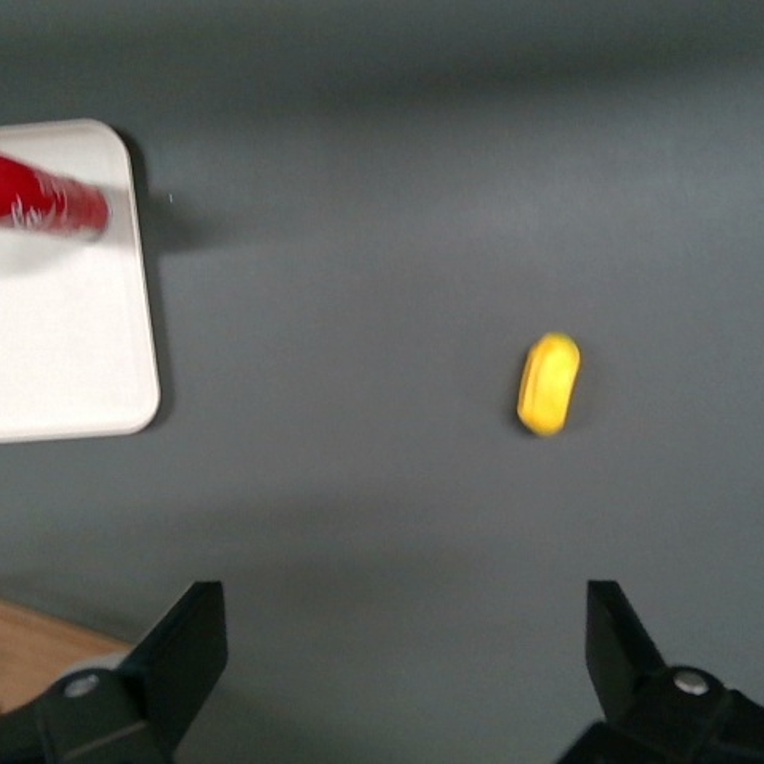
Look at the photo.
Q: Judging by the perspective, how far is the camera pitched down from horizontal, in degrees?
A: approx. 82 deg
